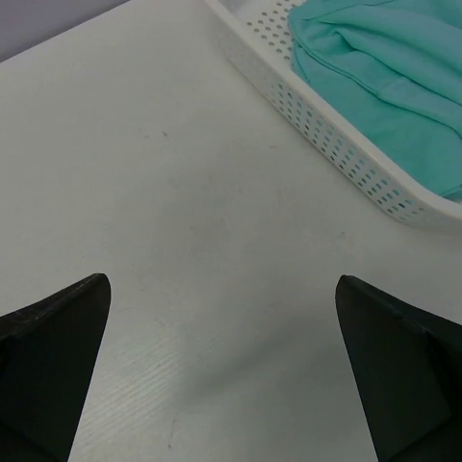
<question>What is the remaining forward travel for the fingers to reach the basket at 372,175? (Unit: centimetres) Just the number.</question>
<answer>14.0</answer>
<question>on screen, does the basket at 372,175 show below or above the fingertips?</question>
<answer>Above.</answer>
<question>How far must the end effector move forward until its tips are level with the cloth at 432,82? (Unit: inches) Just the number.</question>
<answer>8.8</answer>
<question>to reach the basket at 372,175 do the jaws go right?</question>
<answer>Yep.</answer>
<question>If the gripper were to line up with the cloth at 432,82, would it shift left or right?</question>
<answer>right</answer>
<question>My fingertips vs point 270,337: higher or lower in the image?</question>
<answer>Higher.</answer>
